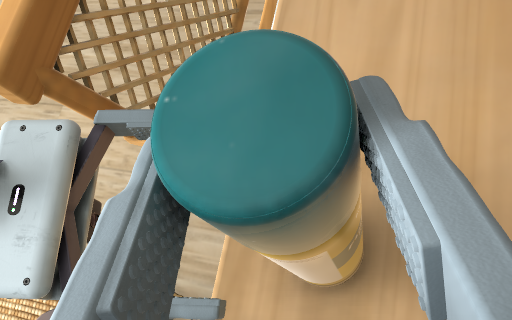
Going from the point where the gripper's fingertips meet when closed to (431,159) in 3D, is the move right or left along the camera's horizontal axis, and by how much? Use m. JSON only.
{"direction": "right", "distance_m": 0.032}

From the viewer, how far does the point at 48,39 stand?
1.288ft

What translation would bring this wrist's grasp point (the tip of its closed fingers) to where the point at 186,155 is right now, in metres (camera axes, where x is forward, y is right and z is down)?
(-0.041, -0.021, 0.012)

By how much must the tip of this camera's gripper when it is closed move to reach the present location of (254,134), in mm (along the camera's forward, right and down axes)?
(-43, -4, 7)

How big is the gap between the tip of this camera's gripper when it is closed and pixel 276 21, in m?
0.273

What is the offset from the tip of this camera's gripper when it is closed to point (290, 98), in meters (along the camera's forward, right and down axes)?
(-0.042, 0.005, -0.002)

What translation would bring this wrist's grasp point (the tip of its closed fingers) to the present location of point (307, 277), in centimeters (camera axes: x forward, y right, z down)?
(8.8, 2.5, 7.9)

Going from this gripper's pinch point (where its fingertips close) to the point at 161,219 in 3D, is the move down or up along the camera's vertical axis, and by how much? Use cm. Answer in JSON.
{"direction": "down", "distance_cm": 2.9}

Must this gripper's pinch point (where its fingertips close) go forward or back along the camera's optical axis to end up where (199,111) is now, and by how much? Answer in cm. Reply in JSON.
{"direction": "back", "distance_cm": 3.7}

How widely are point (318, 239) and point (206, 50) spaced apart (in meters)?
0.067

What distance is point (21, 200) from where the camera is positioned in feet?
0.823

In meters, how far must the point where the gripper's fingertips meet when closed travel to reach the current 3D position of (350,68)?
0.233

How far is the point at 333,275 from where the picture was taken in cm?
23.7

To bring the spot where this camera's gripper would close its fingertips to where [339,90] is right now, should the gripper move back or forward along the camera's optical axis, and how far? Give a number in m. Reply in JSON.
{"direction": "back", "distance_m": 0.045}

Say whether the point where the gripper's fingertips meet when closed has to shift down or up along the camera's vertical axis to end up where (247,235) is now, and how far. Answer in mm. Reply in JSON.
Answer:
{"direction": "down", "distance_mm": 33}

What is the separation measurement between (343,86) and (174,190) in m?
0.049

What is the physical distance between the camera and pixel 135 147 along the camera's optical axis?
1270mm

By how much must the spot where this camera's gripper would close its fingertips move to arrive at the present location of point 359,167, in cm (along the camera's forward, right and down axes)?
(-2.0, 2.7, 1.5)

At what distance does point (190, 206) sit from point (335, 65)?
0.050m

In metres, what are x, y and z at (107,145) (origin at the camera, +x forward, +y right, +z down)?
(0.291, -0.103, -0.010)
